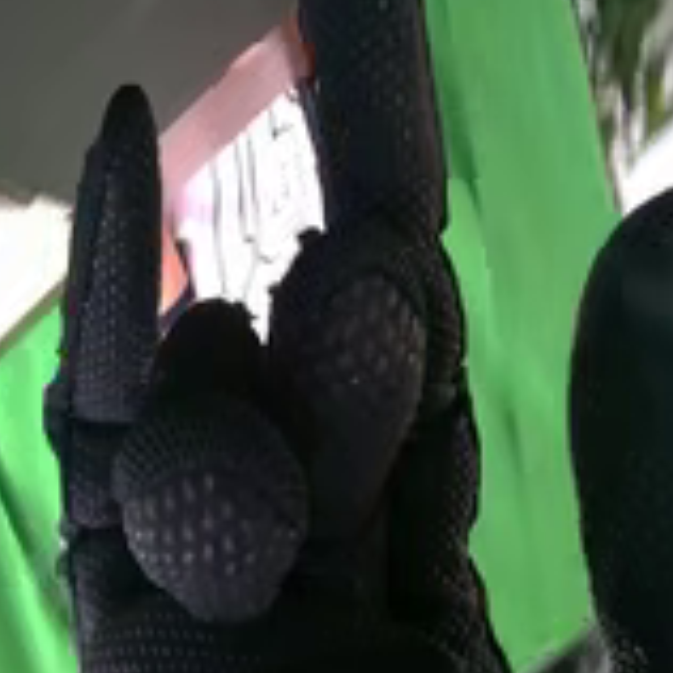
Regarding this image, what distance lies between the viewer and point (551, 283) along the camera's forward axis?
1388 mm

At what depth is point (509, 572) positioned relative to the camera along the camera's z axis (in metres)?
1.516

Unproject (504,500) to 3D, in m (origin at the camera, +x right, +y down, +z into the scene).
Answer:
(0.497, 0.279, 1.486)

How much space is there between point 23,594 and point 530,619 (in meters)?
1.435

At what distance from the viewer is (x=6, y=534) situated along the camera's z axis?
106.5 centimetres

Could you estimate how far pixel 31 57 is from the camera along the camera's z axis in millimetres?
158

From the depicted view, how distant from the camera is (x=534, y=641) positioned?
1523 mm

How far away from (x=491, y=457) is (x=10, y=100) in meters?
1.441

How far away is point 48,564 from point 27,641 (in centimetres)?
12.4

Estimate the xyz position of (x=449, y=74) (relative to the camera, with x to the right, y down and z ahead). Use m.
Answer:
(0.246, -0.327, 1.121)

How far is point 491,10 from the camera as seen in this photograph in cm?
111.6

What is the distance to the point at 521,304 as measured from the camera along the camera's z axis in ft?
4.528

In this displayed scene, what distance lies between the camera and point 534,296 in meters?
1.383

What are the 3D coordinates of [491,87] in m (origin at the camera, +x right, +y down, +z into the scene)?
(0.354, -0.323, 1.172)

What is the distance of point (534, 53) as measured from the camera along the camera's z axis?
118.6 cm

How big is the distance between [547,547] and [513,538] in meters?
0.101

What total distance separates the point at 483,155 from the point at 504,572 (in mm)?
737
